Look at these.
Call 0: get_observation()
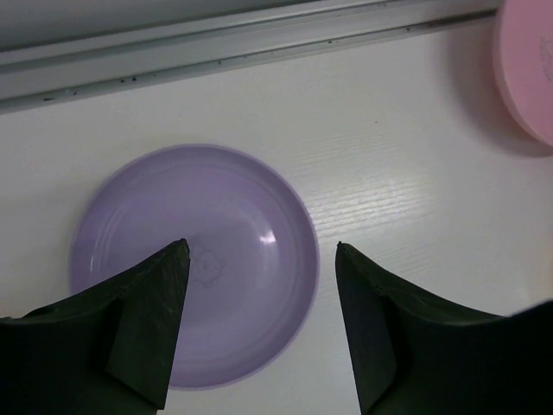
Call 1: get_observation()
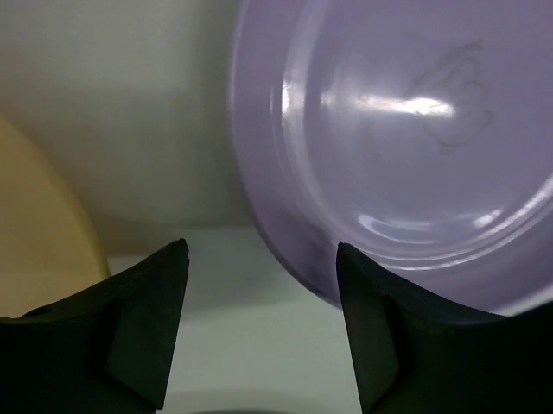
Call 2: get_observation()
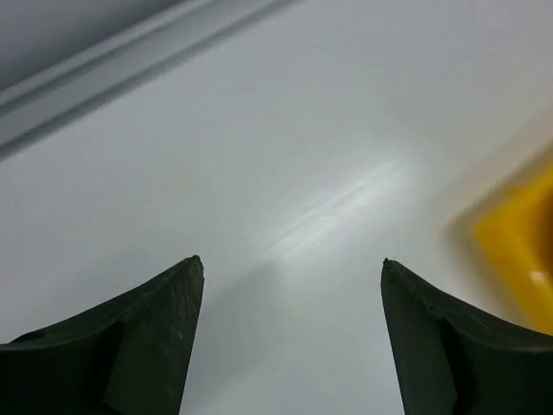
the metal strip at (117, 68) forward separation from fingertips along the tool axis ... 22.3 centimeters
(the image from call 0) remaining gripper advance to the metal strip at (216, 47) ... 22.9 centimeters
